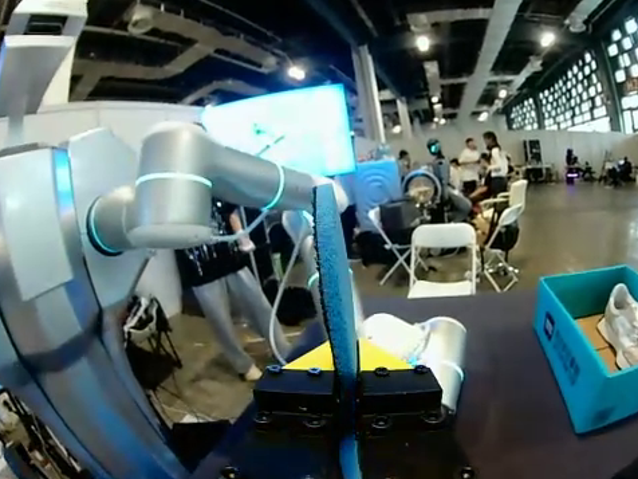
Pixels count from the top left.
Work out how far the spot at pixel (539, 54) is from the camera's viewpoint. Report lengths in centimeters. It's 423.2 centimeters away.
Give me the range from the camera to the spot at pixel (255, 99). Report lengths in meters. The spot at pixel (255, 99) sits about 1.760 meters away.
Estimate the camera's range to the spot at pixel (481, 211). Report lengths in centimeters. Around 263.8 centimeters.
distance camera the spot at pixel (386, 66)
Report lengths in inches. That's 231.2 inches.
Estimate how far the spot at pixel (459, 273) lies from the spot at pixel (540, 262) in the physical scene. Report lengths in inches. The distance is about 39.5 inches.
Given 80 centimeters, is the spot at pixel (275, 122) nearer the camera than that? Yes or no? no
